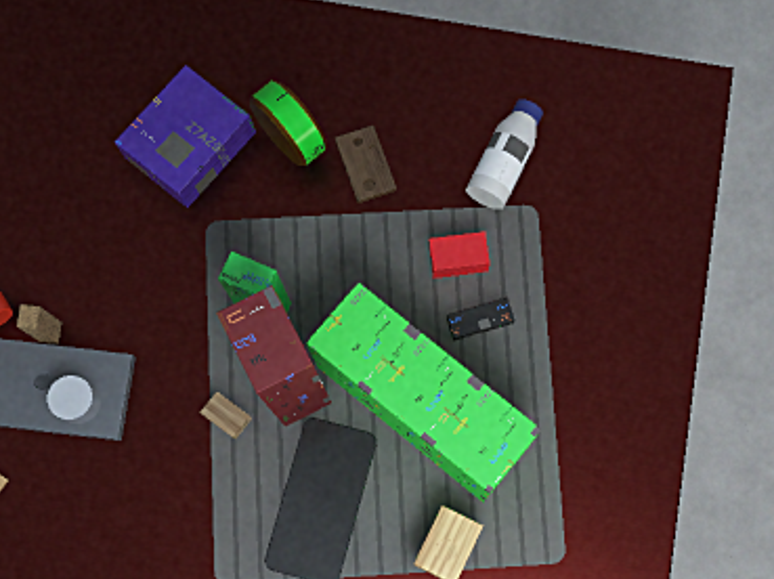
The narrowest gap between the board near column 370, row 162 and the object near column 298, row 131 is 17 mm.
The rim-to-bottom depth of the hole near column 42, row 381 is 5 mm.
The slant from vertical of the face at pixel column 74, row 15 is 90 deg.
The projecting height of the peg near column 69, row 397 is 29 mm.
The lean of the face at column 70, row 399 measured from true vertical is 90 deg.
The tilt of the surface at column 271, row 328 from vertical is 90 deg.
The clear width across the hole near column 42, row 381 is 16 mm.
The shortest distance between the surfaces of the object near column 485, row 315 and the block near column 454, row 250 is 35 mm.
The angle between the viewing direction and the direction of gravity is 15 deg.
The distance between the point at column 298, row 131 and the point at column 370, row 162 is 95 mm.
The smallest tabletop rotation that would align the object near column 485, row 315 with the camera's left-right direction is 16 deg.
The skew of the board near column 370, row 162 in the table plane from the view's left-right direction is 71 deg.
